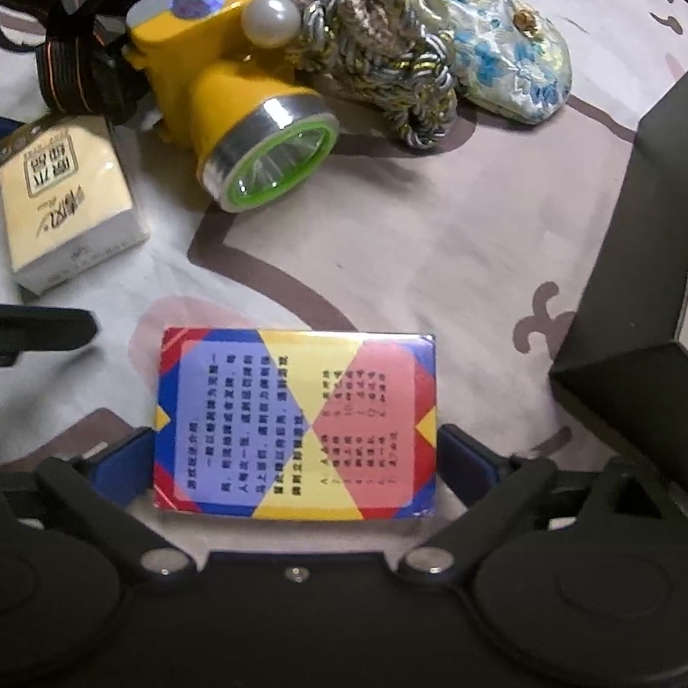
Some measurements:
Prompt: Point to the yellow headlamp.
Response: (243, 105)

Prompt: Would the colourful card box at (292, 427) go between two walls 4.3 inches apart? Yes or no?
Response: Yes.

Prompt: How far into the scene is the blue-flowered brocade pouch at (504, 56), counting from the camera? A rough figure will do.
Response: Approx. 6 inches.

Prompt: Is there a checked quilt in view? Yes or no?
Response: No.

